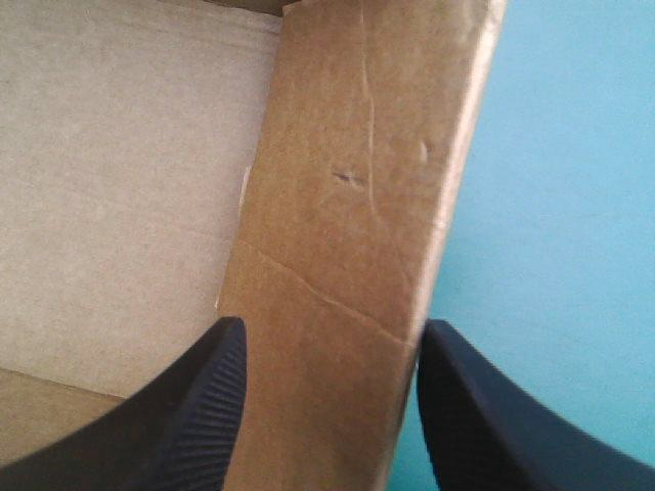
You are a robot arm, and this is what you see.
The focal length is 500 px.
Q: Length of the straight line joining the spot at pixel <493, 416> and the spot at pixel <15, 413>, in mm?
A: Straight line: 238 mm.
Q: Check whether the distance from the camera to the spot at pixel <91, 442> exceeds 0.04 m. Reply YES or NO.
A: YES.
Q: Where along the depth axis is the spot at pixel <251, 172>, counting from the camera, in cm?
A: I'd estimate 21 cm.
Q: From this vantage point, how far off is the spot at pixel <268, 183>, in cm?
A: 19 cm.
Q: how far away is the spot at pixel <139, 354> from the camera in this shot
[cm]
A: It's about 23 cm away.
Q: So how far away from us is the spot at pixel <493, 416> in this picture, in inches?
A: 3 in, roughly.
